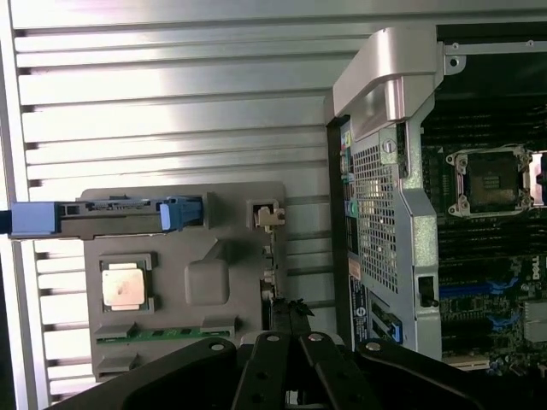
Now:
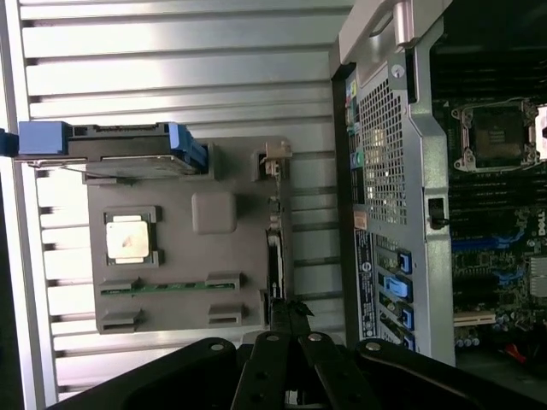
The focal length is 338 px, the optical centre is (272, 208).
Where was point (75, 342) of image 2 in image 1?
[71, 386]
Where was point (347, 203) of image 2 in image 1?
[341, 249]
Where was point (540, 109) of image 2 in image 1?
[534, 156]
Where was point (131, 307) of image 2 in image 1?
[127, 352]
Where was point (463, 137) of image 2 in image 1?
[458, 183]
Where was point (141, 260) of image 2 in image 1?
[137, 308]
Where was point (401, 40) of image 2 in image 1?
[392, 116]
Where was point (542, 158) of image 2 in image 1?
[536, 204]
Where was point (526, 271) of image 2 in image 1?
[521, 315]
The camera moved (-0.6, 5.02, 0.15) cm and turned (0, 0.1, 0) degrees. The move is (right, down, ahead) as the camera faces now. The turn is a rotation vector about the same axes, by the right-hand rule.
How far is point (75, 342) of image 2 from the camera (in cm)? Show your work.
In image 1: (71, 386)
Lens distortion: small
With the camera's turn undone = (71, 386) rotated by (0, -0.1, 0) degrees = (70, 386)
Shift in y = 386 - 342 = 44 px
Pixels from centre = 386 - 208 = 178 px
Depth = (focal length · move down - pixels from centre · move ahead) / shift = (338 · 5.02 - 178 · 0.15) / 44 = (1696.76 - 26.7) / 44 = 1670.06 / 44 = 38.0 cm
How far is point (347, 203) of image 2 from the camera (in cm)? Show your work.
In image 1: (341, 249)
Lens distortion: small
With the camera's turn undone = (341, 249) rotated by (0, -0.1, 0) degrees = (340, 249)
Shift in y = 249 - 203 = 46 px
Pixels from centre = 249 - 208 = 41 px
Depth = (focal length · move down - pixels from centre · move ahead) / shift = (338 · 5.02 - 41 · 0.15) / 46 = (1696.76 - 6.15) / 46 = 1690.61 / 46 = 36.8 cm
